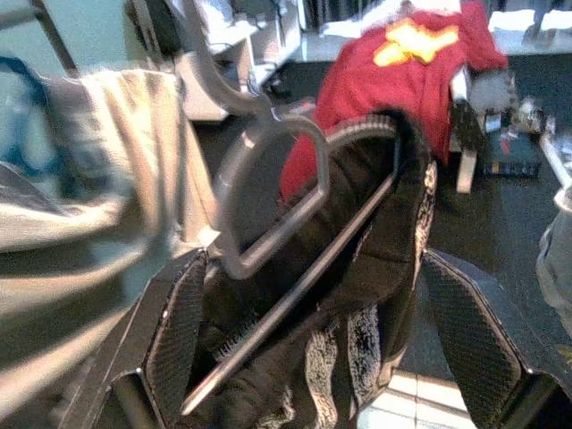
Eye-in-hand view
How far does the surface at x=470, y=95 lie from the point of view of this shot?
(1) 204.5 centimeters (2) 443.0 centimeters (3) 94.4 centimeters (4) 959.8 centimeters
3

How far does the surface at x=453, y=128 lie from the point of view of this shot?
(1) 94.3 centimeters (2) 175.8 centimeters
1

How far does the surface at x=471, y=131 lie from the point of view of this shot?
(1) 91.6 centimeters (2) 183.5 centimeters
1

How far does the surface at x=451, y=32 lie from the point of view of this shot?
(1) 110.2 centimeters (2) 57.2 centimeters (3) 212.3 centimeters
1

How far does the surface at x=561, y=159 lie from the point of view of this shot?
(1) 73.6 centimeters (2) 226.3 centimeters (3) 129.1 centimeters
3

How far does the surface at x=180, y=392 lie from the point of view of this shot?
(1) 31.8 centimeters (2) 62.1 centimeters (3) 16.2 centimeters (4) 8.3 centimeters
4

